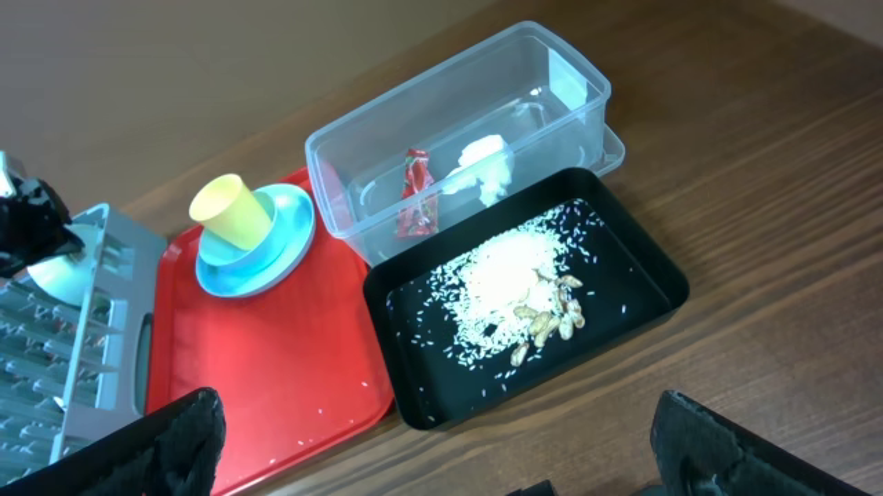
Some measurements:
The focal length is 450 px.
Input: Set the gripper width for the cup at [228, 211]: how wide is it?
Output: 6.6 cm.
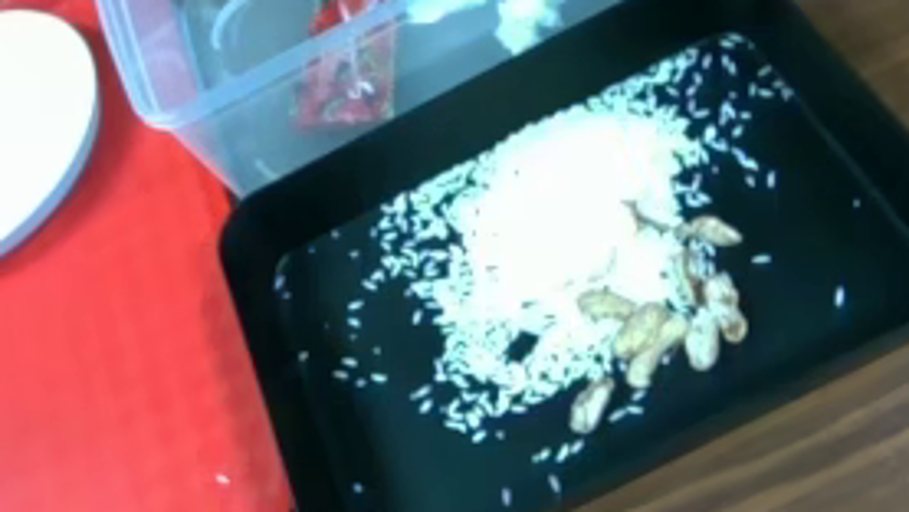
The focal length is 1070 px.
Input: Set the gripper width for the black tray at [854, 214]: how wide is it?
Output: 18.2 cm.
